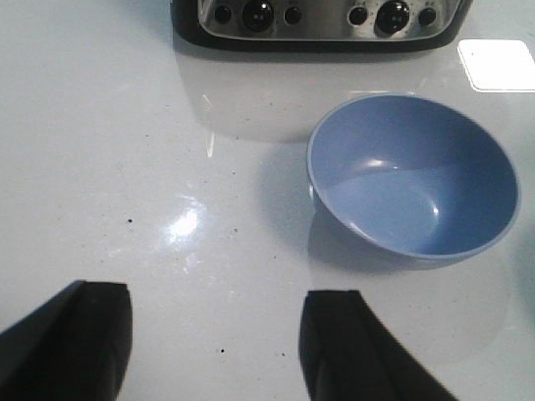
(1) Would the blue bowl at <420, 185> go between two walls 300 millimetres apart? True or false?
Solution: True.
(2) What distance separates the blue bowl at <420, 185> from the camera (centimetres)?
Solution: 36.6
